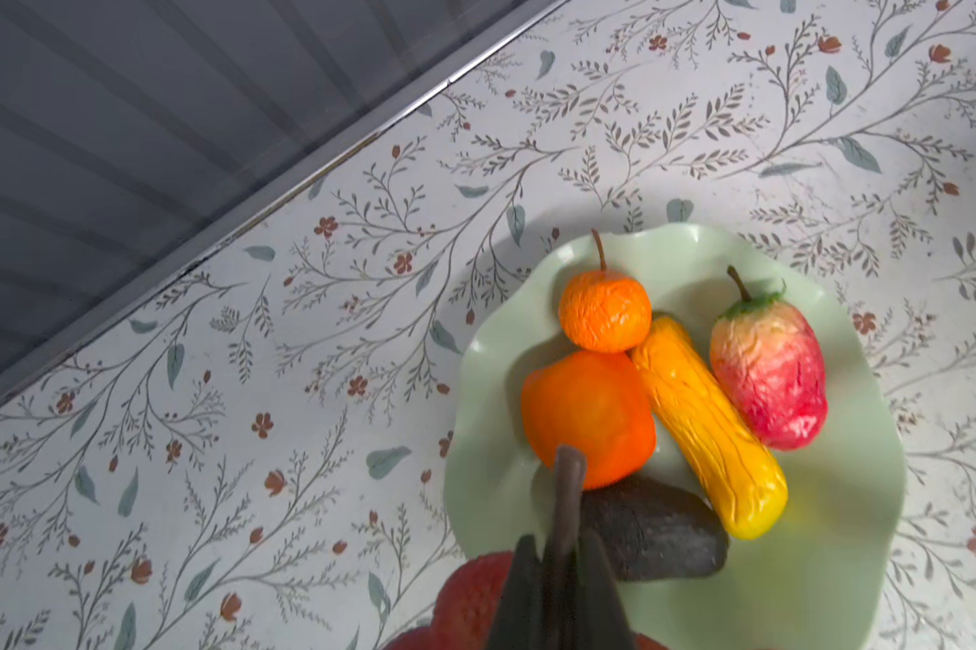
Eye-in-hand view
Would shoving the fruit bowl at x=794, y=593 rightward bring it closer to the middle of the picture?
no

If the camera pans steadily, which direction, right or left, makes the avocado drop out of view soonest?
left

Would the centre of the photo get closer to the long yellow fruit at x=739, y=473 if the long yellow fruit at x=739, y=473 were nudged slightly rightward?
no

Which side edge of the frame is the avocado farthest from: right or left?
left

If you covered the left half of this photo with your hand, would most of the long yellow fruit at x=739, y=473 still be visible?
yes

